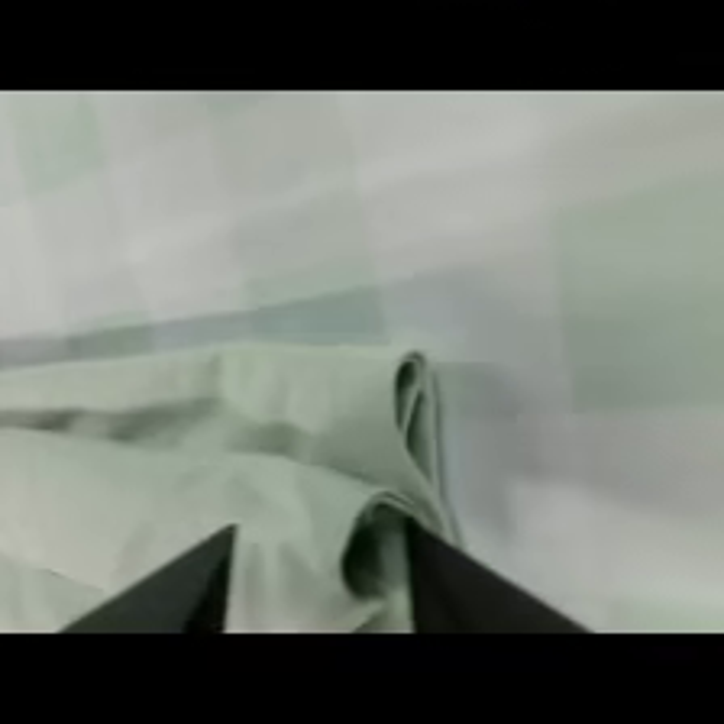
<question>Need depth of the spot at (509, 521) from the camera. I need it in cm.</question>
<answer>Its depth is about 18.2 centimeters.</answer>
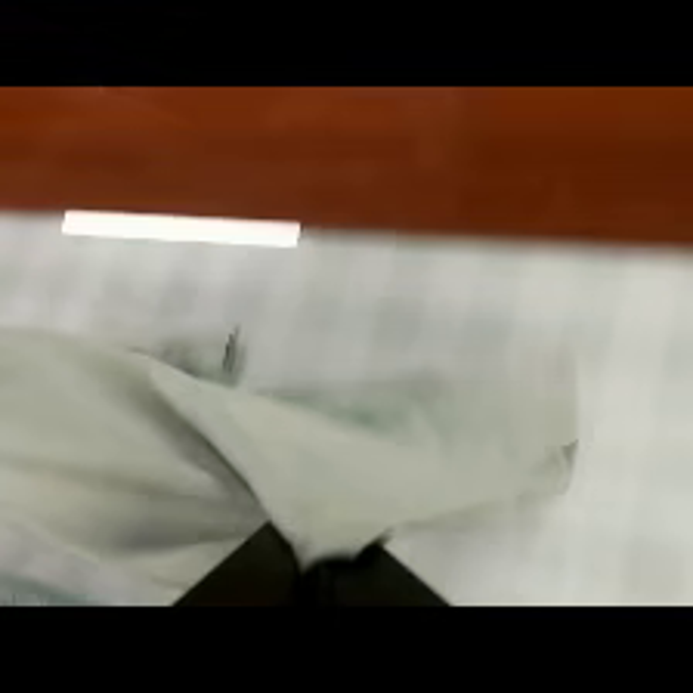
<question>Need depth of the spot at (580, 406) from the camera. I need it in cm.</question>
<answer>Its depth is about 55.0 centimeters.</answer>
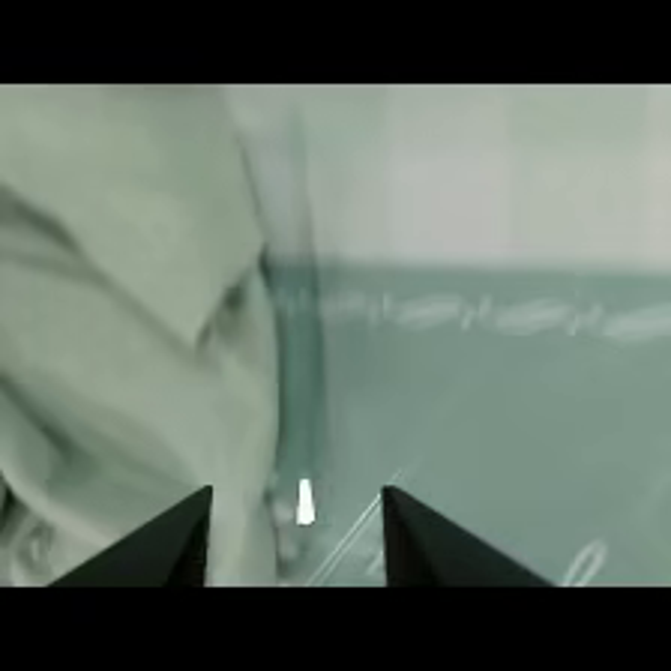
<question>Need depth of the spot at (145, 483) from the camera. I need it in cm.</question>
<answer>Its depth is about 32.8 centimeters.</answer>
